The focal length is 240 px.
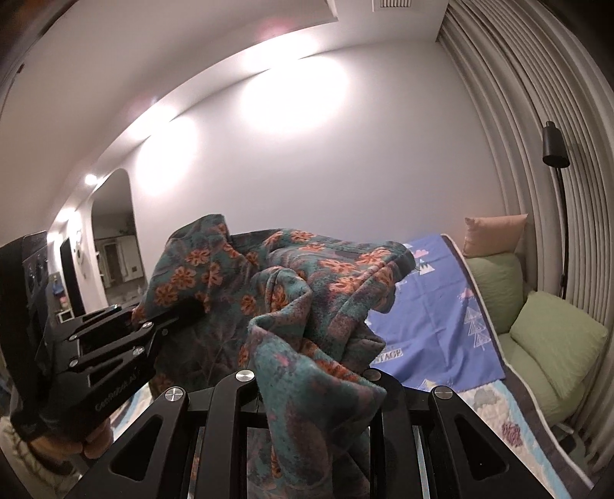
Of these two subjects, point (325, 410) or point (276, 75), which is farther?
point (276, 75)

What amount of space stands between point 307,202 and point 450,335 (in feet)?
3.29

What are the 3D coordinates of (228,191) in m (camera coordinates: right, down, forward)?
(-0.513, -0.508, 1.402)

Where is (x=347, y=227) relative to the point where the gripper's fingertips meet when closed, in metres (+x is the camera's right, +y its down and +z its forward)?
(0.214, -0.277, 1.164)

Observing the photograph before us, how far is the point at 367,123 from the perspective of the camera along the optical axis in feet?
3.77

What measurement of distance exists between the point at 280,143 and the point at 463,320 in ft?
4.44

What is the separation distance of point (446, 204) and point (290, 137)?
0.98 m

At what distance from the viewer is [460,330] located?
82.5 centimetres

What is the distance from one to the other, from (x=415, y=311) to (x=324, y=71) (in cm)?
149.8

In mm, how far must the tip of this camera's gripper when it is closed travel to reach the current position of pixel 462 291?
1064

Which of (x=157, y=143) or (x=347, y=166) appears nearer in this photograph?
(x=347, y=166)

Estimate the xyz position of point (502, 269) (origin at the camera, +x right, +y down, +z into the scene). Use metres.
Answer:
(0.975, -0.008, 0.899)

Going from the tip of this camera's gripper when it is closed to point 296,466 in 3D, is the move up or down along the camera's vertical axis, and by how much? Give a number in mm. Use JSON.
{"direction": "down", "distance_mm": 27}

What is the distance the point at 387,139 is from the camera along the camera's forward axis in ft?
3.77

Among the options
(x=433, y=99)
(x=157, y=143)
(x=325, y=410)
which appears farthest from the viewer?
(x=157, y=143)

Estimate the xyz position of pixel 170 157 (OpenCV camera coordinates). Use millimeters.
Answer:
(-1057, -870, 1450)

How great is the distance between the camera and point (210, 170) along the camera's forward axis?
1403 millimetres

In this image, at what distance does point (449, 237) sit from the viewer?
1.13 metres

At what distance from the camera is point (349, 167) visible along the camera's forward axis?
4.032 ft

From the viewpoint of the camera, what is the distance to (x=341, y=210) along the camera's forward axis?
4.213ft

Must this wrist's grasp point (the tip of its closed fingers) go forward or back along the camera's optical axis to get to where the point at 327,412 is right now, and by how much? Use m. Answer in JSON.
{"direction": "back", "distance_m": 0.064}

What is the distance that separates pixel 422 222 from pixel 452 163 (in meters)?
0.41

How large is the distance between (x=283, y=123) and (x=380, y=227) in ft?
2.83

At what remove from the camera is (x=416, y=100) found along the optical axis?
3.426 feet

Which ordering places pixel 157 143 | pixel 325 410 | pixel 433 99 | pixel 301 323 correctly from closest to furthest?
1. pixel 325 410
2. pixel 301 323
3. pixel 433 99
4. pixel 157 143

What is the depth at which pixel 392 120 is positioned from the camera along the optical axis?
3.651 ft

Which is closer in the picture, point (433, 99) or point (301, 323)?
point (301, 323)
